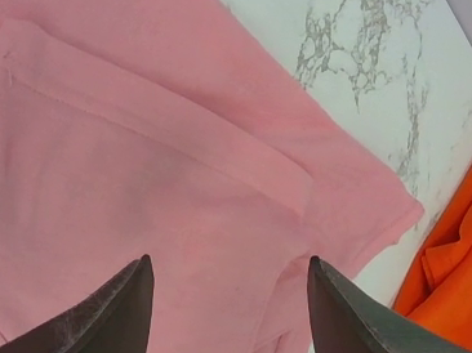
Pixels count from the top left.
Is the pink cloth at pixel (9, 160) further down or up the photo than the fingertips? In the photo, the pink cloth at pixel (9, 160) appears further up.
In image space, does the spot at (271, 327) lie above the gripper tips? No.
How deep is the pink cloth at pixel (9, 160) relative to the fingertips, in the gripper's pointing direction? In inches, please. I'd say 2.6 inches.
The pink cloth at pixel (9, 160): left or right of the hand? Confirmed: left.
